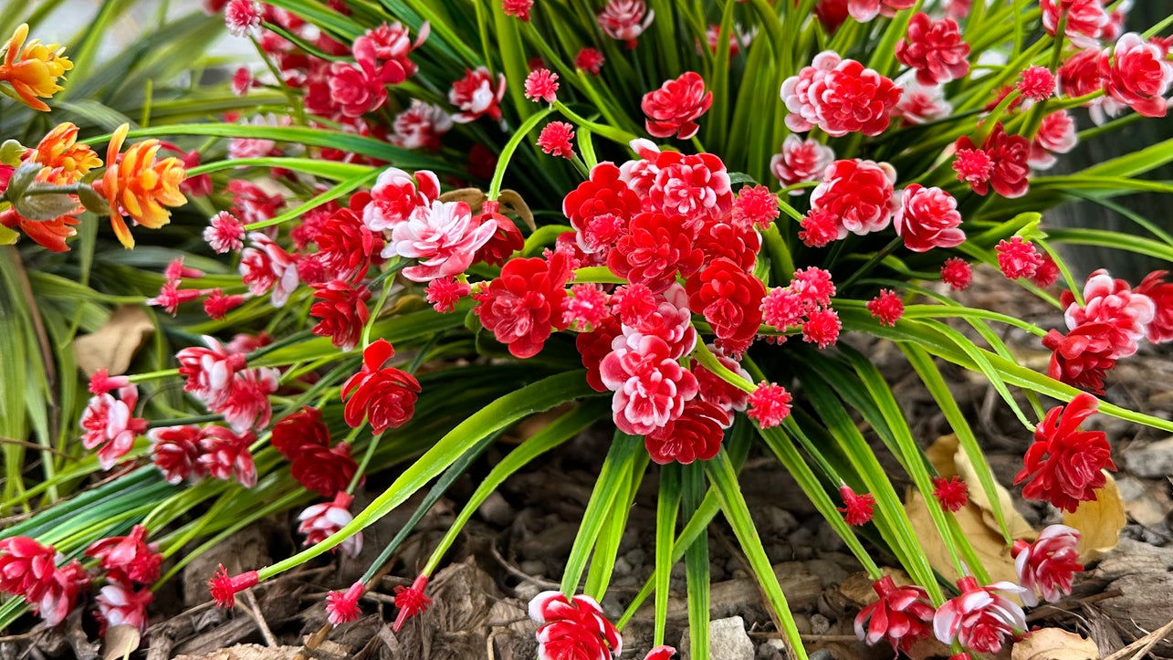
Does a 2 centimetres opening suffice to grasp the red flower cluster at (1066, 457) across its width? No
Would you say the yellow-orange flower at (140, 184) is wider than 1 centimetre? Yes
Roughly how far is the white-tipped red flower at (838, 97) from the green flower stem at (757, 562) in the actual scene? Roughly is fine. About 15 centimetres
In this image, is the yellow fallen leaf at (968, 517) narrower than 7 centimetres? Yes
